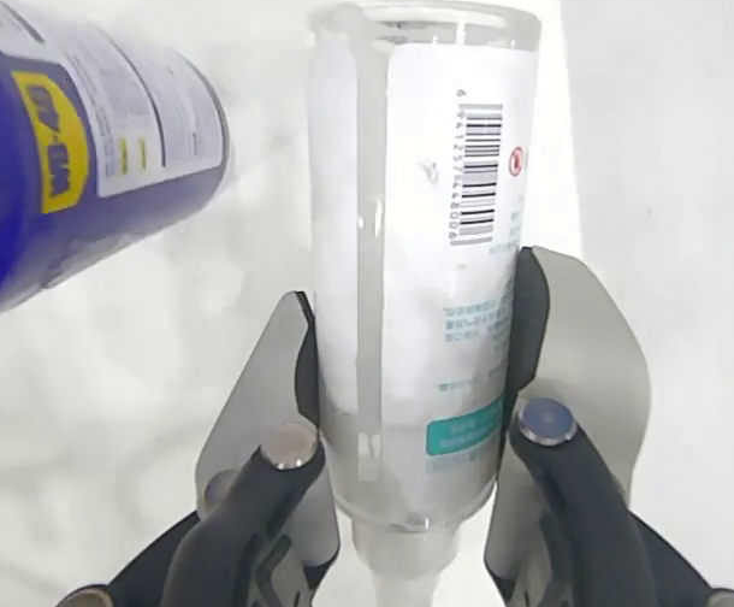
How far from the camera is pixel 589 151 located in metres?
0.703

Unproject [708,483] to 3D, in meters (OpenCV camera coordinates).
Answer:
(0.506, 0.278, 0.832)

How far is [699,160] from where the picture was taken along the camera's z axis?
2.309 feet

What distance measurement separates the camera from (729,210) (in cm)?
71.9

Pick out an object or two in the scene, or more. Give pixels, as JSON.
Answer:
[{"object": "clear bottle", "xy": [416, 263]}]

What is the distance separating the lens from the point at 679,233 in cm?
72.9

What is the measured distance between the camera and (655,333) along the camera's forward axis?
769 mm

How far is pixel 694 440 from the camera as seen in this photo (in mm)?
813

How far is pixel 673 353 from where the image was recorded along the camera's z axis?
777 mm

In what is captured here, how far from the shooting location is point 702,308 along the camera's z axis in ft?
2.481
